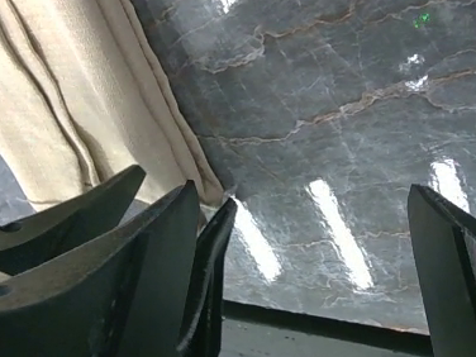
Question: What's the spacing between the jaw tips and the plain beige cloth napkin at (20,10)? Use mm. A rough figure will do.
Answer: 183 mm

